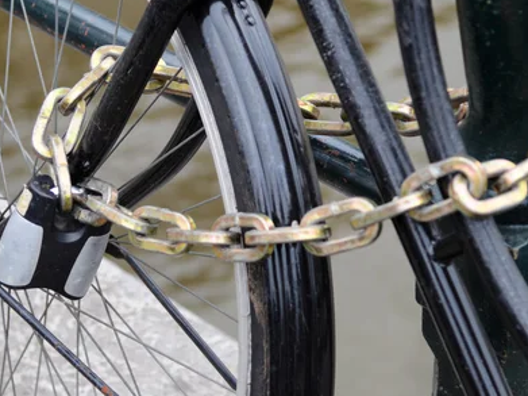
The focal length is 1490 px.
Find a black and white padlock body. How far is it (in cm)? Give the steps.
Position in the image: (49, 246)
Edge pixels: (8, 220), (93, 277)
Span in the image = sqrt((93 - 8)^2 + (277 - 220)^2) = 102 px
Actual span ≈ 8.1 cm
Distance = focal length * actual span / span in the image = 1490 * 8.1 / 102 = 118.3 cm
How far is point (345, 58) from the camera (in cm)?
98.4
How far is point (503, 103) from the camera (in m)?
1.005
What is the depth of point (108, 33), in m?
1.340
